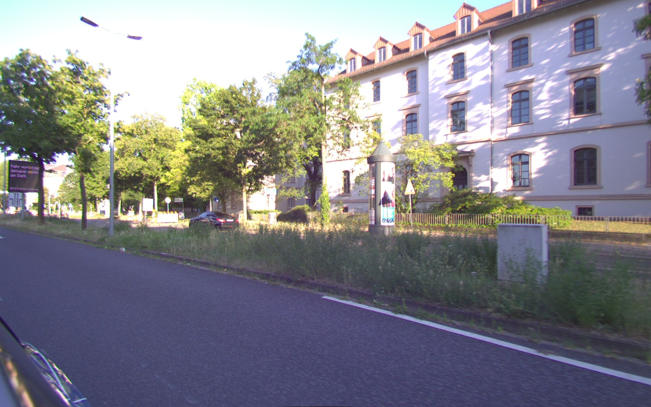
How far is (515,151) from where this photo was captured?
22.7 meters

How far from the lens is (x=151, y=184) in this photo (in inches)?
2010

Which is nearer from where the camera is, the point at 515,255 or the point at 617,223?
the point at 515,255

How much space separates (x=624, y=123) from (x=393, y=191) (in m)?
13.4

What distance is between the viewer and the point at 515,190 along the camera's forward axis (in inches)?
890

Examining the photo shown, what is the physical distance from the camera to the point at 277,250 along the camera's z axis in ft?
23.4

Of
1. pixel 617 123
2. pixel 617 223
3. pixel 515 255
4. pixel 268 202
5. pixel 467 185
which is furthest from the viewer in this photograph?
pixel 268 202

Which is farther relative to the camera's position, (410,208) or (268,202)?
(268,202)

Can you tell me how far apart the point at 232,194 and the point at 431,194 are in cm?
2864

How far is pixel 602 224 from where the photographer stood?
17.0m

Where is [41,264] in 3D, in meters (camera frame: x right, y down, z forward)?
(-7.37, 1.59, 8.95)

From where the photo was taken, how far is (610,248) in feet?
12.5

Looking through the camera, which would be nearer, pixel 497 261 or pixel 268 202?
pixel 497 261

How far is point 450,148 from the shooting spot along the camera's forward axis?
68.6 feet

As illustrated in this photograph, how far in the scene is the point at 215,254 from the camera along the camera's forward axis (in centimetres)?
887

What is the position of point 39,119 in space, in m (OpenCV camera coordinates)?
(-13.60, -3.91, 16.38)

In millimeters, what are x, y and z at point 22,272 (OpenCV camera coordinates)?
(-6869, 1582, 7795)

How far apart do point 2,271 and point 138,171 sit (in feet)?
145

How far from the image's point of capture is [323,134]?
66.9 feet

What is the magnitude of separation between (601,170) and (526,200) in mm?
7228

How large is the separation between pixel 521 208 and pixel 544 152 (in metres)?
5.48

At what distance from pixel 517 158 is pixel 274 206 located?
98.9 ft

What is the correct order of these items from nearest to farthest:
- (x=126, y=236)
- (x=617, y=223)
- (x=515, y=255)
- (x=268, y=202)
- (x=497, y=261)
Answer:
(x=515, y=255)
(x=497, y=261)
(x=126, y=236)
(x=617, y=223)
(x=268, y=202)
